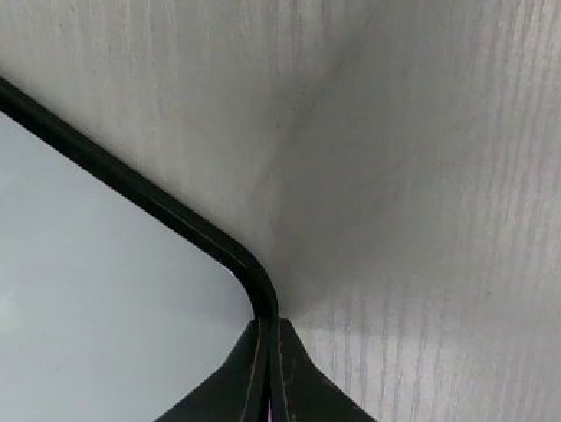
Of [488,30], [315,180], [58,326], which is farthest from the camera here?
[58,326]

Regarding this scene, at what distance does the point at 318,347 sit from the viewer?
0.507 feet

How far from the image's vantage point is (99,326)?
0.17 meters

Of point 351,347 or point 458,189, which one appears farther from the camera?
point 351,347

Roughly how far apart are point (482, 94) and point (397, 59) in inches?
0.75

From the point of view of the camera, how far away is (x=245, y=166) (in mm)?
137

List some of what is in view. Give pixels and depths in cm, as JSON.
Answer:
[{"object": "whiteboard", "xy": [29, 290], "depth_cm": 16.6}]

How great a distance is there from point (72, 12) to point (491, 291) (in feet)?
0.39

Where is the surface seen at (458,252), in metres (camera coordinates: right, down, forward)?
(0.043, 0.010, 0.135)

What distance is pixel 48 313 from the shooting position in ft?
0.55

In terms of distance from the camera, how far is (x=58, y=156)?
0.476 feet

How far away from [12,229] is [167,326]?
5.2 cm

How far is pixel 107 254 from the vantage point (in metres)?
0.15

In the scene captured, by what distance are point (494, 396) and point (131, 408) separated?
0.371 ft

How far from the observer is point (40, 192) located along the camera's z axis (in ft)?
0.49

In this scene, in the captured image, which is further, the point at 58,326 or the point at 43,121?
the point at 58,326

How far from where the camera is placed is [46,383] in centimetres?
18.2

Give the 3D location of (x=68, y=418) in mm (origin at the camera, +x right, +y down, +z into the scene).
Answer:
(-74, 72, 188)
